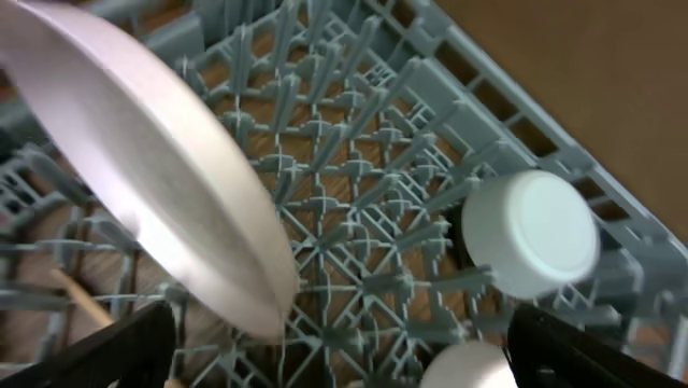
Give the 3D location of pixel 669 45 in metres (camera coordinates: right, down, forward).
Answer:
(0.235, -0.104, 0.247)

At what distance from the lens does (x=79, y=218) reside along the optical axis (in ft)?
0.86

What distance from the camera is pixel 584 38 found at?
0.28 metres

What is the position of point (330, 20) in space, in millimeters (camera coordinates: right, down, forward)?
(-12, -195, 396)

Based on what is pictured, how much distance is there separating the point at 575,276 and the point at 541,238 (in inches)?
1.64

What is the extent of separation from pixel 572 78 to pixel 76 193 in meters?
0.41

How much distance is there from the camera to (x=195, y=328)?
0.26m

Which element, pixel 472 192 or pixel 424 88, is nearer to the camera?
pixel 472 192

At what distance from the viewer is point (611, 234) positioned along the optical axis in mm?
357

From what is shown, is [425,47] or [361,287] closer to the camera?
[361,287]

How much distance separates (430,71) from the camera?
1.200ft

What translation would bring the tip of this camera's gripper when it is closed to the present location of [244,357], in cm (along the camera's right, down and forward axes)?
(-7.2, 8.8, 16.5)

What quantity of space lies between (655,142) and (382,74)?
25.8 cm

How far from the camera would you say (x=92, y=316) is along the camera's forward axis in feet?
0.81

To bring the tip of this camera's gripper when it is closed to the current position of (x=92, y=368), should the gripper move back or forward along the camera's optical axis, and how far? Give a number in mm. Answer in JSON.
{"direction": "back", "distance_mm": 30}

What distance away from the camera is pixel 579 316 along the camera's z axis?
1.027 feet

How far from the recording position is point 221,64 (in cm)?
34.2

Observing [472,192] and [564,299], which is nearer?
[472,192]

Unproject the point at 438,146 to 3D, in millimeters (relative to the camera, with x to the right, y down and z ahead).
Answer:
(110, -51, 396)

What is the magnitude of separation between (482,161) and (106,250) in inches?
14.57

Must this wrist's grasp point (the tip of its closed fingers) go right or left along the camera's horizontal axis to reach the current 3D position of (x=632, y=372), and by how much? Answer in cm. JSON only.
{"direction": "right", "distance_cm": 5.0}

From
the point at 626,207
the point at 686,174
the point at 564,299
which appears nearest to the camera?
the point at 686,174

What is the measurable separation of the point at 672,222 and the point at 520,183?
6.48 inches

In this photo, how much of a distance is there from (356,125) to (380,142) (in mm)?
39

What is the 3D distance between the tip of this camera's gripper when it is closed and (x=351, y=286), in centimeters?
21.6

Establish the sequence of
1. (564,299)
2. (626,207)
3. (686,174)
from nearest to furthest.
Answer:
(686,174), (626,207), (564,299)

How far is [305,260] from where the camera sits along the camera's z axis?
0.30 meters
